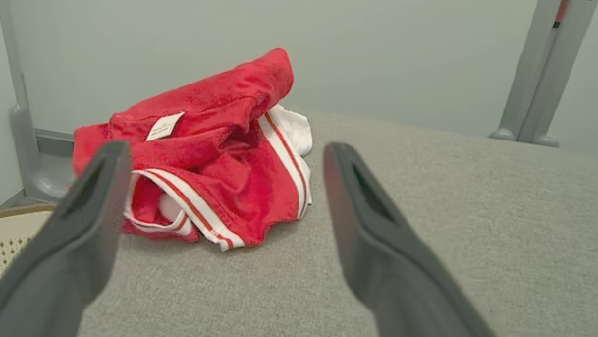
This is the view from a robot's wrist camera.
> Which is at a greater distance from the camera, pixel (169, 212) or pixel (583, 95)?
pixel (583, 95)
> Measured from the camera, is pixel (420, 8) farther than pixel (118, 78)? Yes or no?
no
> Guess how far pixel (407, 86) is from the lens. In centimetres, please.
86.2
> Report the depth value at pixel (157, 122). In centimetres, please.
38.7
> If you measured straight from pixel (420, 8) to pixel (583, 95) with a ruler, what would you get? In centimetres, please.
29.3
